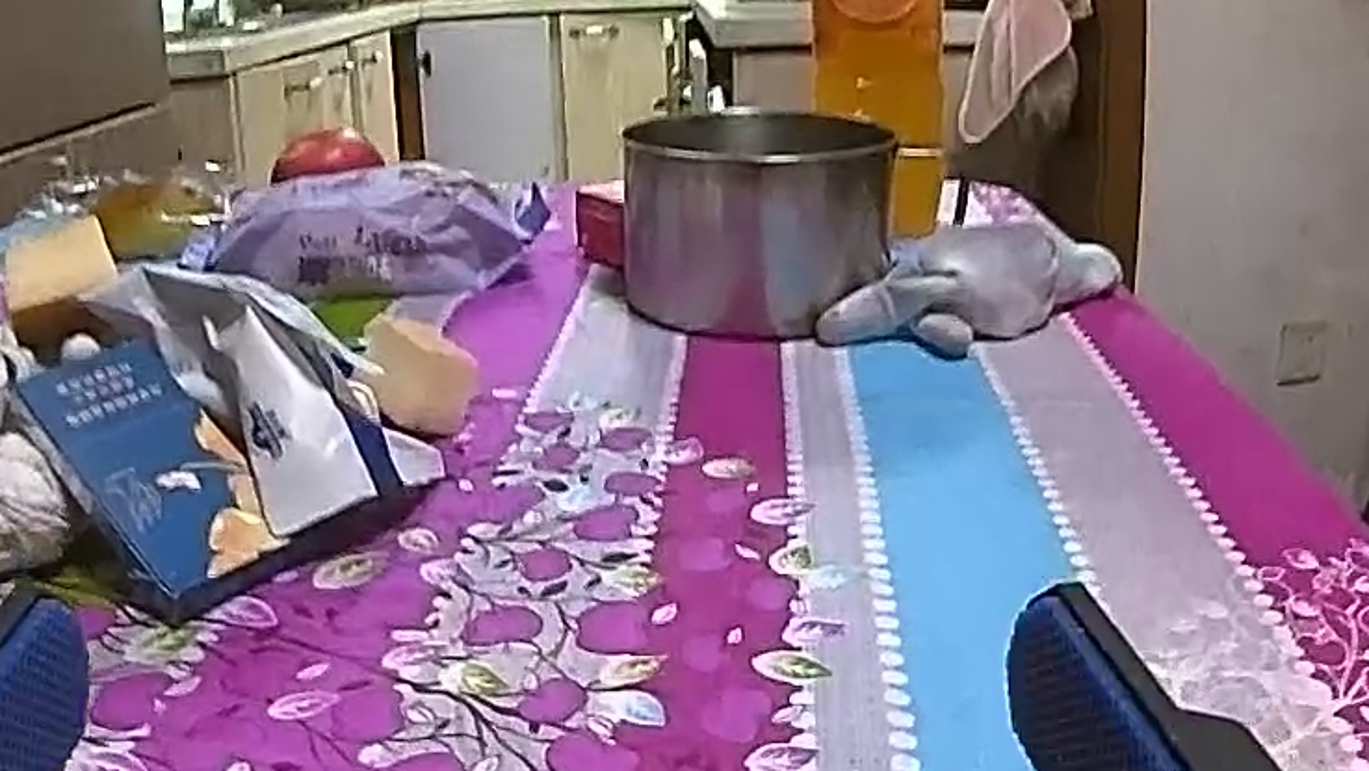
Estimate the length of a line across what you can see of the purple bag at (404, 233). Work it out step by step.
Actual size: about 18.1 cm
Endpoints: (216, 236), (546, 231)
Size in the image = sqrt((546 - 216)^2 + (236 - 231)^2) = 330 px
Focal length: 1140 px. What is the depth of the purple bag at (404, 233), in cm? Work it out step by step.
Depth = focal length * actual size / size in the image = 1140 * 18.1 / 330 = 62.5 cm
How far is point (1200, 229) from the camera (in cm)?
144.3
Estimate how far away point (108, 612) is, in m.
0.322
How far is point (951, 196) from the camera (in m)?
0.793
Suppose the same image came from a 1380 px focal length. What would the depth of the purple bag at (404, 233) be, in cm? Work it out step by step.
Depth = focal length * actual size / size in the image = 1380 * 18.1 / 330 = 75.7 cm
